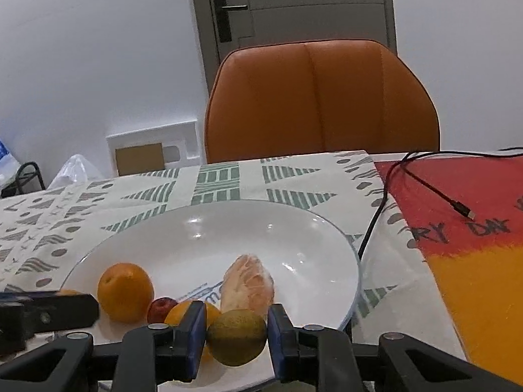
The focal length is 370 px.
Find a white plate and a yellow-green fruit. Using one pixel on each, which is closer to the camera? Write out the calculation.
White plate: at (185, 248), depth ≈ 31.3 cm
Yellow-green fruit: at (238, 334), depth ≈ 11.9 cm
Depths: 11.9 < 31.3
Closer: yellow-green fruit
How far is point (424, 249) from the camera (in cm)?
29.4
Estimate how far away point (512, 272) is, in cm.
24.5
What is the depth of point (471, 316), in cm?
21.6
